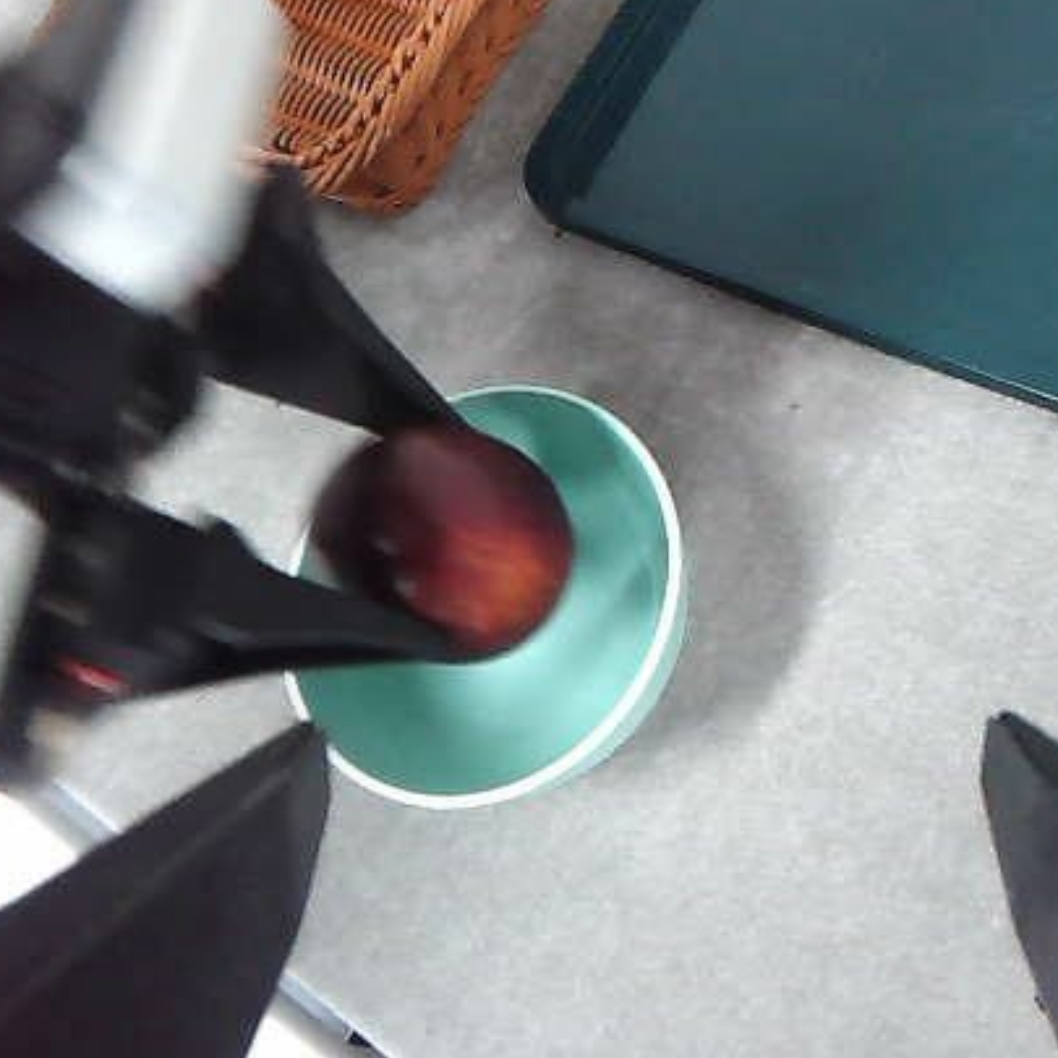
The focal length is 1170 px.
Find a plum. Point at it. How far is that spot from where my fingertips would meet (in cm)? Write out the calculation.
Where the fingertips would meet: pixel (664, 754), depth ≈ 12.3 cm
Plum: pixel (445, 534), depth ≈ 27.1 cm
Forward = object depth - fingertip depth = 27.1 - 12.3 = 14.8 cm
Right of the fingertips ≈ -4.9 cm
Down from the fingertips ≈ -1.5 cm
Total distance = √(forward² + right² + down²) = √(14.8² + (-4.9)² + (-1.5)²) = 15.7 cm
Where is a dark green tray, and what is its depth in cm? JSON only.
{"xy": [975, 139], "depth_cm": 38.8}
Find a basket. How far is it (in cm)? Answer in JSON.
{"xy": [429, 32], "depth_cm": 40.3}
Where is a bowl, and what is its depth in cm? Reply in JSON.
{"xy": [615, 607], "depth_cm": 35.2}
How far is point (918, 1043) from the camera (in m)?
0.296
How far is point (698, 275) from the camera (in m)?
0.401
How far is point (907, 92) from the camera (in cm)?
40.4
